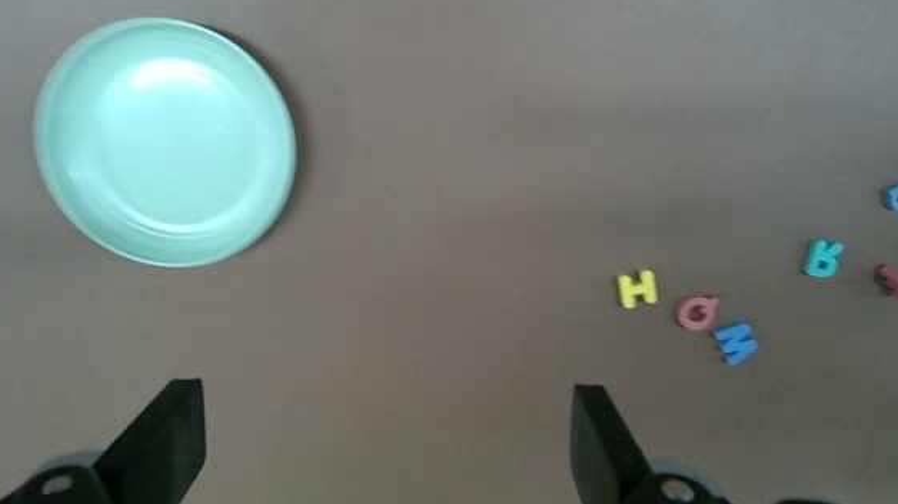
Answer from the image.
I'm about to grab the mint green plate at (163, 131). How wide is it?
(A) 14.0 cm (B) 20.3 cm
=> B
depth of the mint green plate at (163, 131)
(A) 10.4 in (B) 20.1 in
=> B
